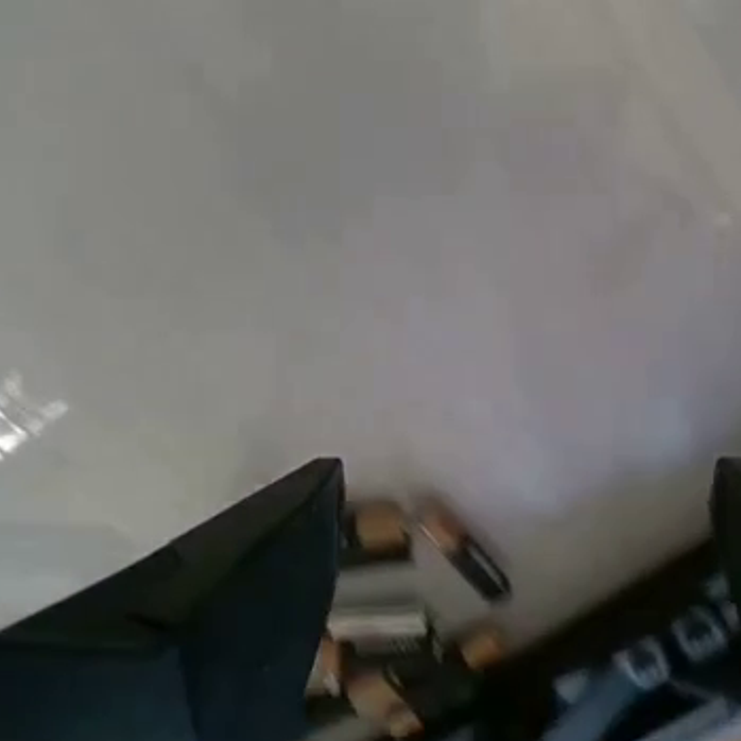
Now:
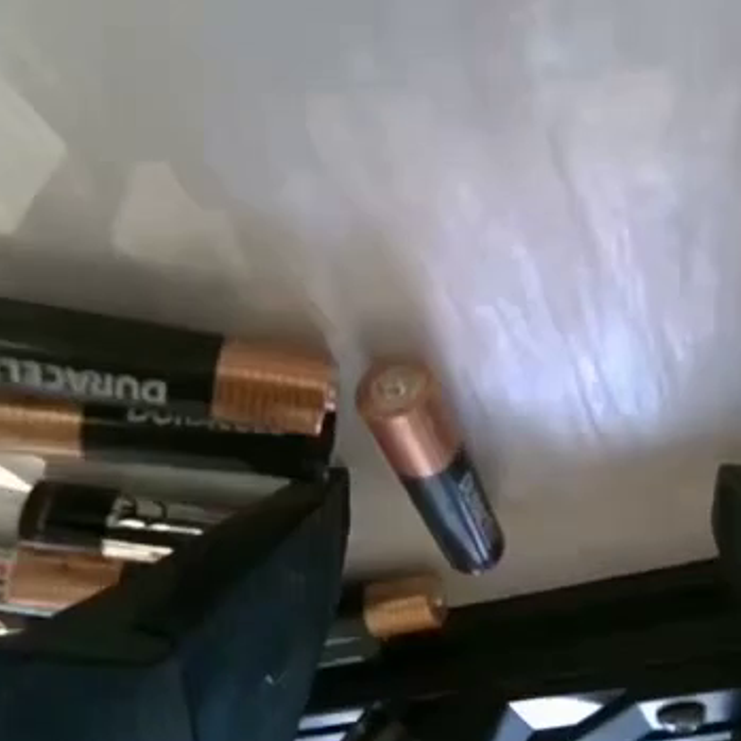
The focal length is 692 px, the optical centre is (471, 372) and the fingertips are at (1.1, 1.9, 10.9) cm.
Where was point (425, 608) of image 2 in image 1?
[488, 639]
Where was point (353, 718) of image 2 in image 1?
[468, 732]
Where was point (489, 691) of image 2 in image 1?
[544, 690]
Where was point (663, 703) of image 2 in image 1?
[631, 658]
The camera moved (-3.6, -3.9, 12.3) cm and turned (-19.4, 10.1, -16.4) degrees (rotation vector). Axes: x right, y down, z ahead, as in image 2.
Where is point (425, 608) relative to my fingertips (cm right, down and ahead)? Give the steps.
In image 1: (488, 639)
Lens distortion: small
Corrected for the turn = (488, 639) rotated by (19.4, -10.1, 16.4) degrees = (328, 375)
Disparity in y = 375 - 608 = -233 px
Pixels from centre = 375 - 372 = 3 px
Depth = (focal length · move down - pixels from centre · move ahead) / disparity = (692 · (-3.9) - 3 · 12.3) / (-233) = (-2698.8 - 36.9) / (-233) = -2735.7 / (-233) = 11.7 cm
Right of the camera = (x - centre x) · depth / focal length = (425 - 471) · 11.7 / 692 = -0.8 cm
Down from the camera = (y - centre y) · depth / focal length = (608 - 372) · 11.7 / 692 = 4.0 cm
Offset = (right, down, depth) - fingertips = (-0.8, 4.0, 11.7) - (1.1, 1.9, 10.9) = (-1.9, 2.1, 0.8) cm
If I closed now, would that point be between the fingertips? no
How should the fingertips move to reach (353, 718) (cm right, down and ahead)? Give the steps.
In image 1: (468, 732)
Lens distortion: small
Corrected for the turn = (468, 732) rotated by (19.4, -10.1, 16.4) degrees = (289, 448)
Disparity in y = 448 - 718 = -270 px
Pixels from centre = 448 - 372 = 76 px
Depth = (focal length · move down - pixels from centre · move ahead) / disparity = (692 · (-3.9) - 76 · 12.3) / (-270) = (-2698.8 - 934.8) / (-270) = -3633.6 / (-270) = 13.5 cm
Right of the camera = (x - centre x) · depth / focal length = (353 - 471) · 13.5 / 692 = -2.3 cm
Down from the camera = (y - centre y) · depth / focal length = (718 - 372) · 13.5 / 692 = 6.8 cm
Offset = (right, down, depth) - fingertips = (-2.3, 6.8, 13.5) - (1.1, 1.9, 10.9) = (-3.4, 4.9, 2.6) cm
If I closed now, would that point be between the fingertips? no
